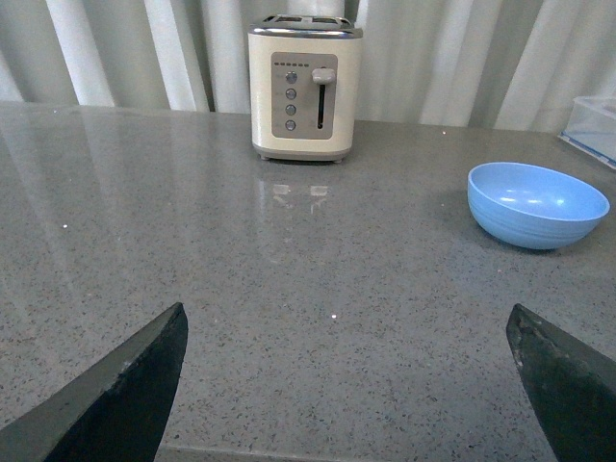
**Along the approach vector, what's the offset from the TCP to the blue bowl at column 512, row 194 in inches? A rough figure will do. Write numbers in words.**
fourteen inches

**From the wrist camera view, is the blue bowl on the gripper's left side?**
no

